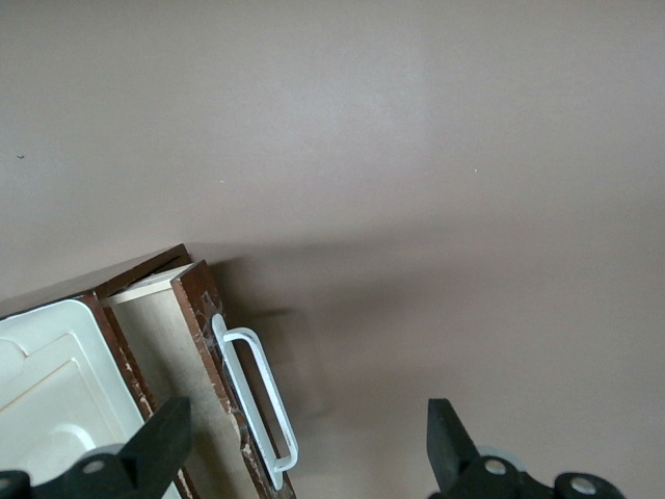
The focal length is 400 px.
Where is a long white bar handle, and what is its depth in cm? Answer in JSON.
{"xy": [224, 337], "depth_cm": 40.3}
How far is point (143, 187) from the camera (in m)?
0.52
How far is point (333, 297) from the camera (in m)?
0.56
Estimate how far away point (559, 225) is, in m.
0.53
